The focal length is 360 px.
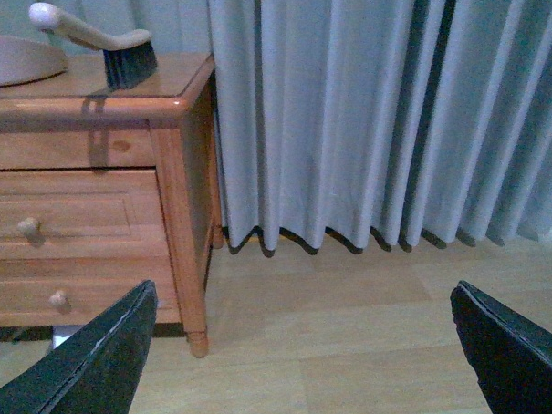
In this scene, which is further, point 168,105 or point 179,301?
point 179,301

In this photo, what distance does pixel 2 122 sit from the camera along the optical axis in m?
0.46

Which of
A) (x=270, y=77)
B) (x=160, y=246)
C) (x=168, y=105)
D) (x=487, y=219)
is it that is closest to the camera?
(x=168, y=105)

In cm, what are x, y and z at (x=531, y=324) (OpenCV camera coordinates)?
(5.7, 2.6, 8.0)

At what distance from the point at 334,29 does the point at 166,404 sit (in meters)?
0.76

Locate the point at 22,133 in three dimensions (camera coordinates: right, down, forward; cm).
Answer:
(-33.4, -9.7, 47.3)

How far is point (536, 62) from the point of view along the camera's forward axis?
0.73m

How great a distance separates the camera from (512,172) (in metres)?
0.89

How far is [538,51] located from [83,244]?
90.0cm

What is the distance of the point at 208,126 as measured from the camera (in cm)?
77.4

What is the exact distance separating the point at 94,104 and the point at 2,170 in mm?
179

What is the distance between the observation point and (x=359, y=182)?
0.88 m

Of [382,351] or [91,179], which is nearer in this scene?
[91,179]

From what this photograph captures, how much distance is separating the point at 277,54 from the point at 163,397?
2.250 feet

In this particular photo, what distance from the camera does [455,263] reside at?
100.7cm

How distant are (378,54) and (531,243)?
2.499ft

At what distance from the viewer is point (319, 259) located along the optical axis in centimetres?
102.4

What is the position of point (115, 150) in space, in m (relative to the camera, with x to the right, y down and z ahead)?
(-0.216, -0.077, 0.486)

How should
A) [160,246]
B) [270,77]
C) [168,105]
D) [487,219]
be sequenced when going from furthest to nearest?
[487,219], [270,77], [160,246], [168,105]

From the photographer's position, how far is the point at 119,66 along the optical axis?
51.7cm

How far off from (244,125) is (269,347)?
19.25 inches

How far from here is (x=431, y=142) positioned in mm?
824
